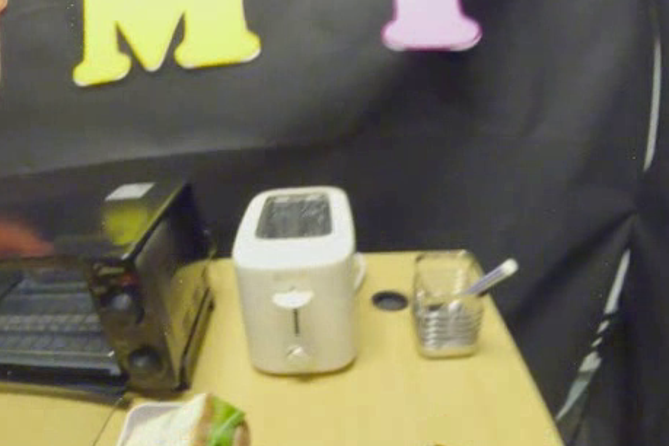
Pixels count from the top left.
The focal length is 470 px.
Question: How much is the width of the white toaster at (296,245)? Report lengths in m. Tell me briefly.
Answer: Side to side, the width of the white toaster at (296,245) is about 0.122 meters.

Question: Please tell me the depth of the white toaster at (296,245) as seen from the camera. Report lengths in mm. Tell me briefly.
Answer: Looking through the camera, the white toaster at (296,245) is about 452 millimeters away.

